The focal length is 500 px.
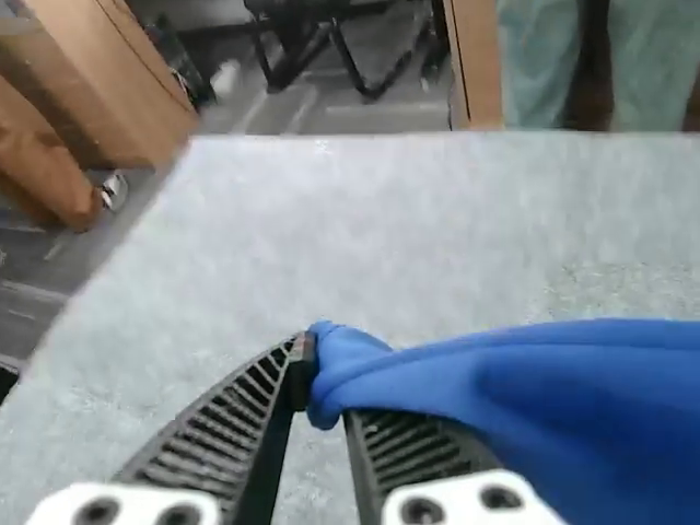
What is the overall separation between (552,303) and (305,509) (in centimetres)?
18.8

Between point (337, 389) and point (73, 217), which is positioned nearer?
point (337, 389)

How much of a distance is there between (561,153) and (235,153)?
300 millimetres

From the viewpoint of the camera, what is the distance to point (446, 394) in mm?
98

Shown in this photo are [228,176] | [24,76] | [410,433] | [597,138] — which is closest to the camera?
[410,433]

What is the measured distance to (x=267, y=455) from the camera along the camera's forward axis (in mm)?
95

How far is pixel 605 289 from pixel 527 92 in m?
0.71

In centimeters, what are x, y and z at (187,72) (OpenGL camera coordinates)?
(-63.8, 79.1, -212.2)

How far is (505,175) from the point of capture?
1.231 feet

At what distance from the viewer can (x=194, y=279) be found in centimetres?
41.7

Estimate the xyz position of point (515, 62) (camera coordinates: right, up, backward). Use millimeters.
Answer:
(313, 346, -882)

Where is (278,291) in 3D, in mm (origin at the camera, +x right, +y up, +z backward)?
(-46, -25, -380)

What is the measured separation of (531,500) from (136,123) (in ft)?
6.55

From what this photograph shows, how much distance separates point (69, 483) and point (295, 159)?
31.3 centimetres

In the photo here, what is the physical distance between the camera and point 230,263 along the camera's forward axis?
41.5 cm

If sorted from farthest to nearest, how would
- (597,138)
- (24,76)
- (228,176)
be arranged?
(24,76)
(228,176)
(597,138)

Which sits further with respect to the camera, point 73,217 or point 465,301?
point 73,217

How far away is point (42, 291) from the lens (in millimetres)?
1713

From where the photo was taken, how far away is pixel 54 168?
1.71 meters

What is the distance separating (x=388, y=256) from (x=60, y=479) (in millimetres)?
276

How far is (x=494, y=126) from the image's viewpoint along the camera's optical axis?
1212 mm

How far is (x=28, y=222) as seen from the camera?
1.98 metres

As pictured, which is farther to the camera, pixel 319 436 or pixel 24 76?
pixel 24 76
